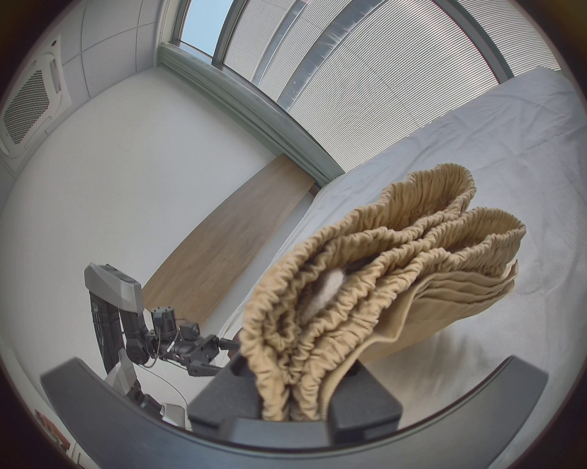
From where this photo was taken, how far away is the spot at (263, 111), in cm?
It's about 103.2cm away.

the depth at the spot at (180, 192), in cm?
Maybe 89.6cm.

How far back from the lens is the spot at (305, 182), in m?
Estimated at 1.321m.

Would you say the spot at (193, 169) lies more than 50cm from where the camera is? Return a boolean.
True

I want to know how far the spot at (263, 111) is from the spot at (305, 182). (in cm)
The distance is about 67.6cm.

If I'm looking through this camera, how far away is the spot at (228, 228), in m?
About 0.943m from the camera.

